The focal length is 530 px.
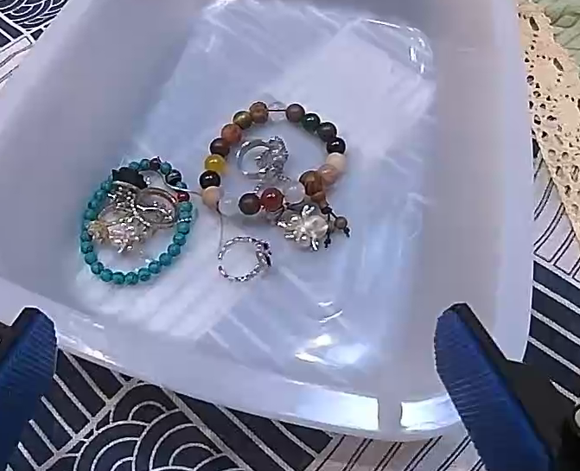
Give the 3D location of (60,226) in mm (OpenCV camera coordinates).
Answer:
(-103, -2, 226)

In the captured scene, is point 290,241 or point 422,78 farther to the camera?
point 422,78

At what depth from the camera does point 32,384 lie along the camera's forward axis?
0.097m

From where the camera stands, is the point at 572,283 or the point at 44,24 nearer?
the point at 572,283

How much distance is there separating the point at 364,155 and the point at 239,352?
0.383ft

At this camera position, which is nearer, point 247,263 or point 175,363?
point 175,363

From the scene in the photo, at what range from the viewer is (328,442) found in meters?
0.194

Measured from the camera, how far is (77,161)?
23.2cm

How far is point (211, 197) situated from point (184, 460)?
0.388ft

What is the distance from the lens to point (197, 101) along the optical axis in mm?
284

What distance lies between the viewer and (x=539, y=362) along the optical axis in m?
0.194

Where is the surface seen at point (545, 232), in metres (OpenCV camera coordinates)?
(0.117, 0.001, 0.224)

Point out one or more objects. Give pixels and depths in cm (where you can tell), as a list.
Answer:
- multicoloured bead bracelet [244,122]
- silver ring [241,259]
- white plastic tray [89,40]: 22.7 cm
- turquoise bead bracelet [105,269]

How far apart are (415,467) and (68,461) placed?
0.135 meters

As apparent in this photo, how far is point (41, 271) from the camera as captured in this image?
0.697 feet

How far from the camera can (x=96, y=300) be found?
225 mm

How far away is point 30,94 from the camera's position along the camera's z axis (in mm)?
198

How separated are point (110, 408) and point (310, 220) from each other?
0.119m
